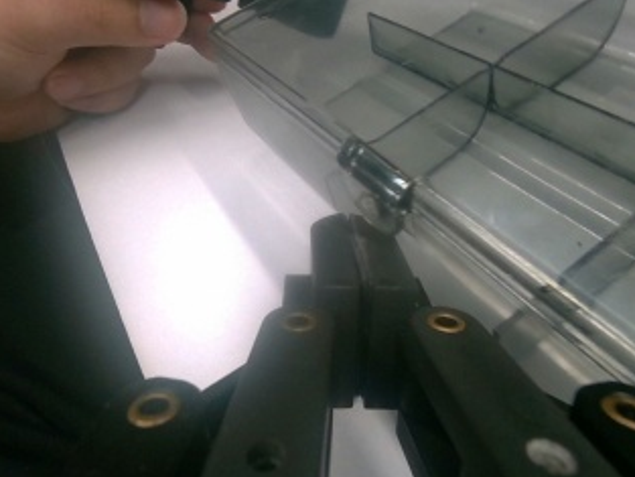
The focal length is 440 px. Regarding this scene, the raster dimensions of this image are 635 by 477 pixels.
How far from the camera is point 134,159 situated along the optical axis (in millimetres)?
192

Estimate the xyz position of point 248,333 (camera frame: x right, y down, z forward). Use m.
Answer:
(-0.020, 0.027, 0.126)

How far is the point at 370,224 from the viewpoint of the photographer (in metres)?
0.106

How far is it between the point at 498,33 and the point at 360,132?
0.246 feet

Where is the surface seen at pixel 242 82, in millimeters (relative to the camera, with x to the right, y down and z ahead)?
(-23, -47, 133)

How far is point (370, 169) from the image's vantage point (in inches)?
3.55

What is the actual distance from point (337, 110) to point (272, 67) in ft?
0.103

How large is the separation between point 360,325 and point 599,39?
5.81 inches

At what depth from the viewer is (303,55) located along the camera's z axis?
0.165 m

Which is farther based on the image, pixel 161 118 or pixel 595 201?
pixel 161 118

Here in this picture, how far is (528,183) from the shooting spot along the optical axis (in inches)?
5.16

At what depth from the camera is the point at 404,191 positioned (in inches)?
3.34

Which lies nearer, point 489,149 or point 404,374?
point 404,374

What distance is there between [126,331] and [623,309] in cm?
13.7

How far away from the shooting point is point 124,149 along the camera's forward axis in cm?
20.0

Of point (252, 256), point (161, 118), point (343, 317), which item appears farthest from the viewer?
point (161, 118)

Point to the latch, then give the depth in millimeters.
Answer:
[374,179], 90 millimeters

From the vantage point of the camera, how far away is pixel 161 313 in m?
0.138
